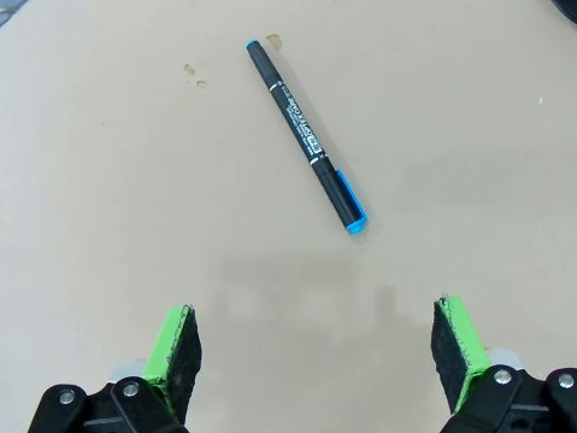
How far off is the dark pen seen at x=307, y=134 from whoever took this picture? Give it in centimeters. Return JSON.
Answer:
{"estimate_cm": 24.3}
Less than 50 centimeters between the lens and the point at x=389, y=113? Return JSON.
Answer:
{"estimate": true}
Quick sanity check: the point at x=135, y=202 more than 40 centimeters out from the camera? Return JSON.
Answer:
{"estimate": false}
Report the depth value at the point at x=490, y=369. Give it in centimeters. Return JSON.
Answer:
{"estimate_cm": 9.9}
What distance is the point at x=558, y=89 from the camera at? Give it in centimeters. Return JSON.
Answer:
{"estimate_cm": 22.7}
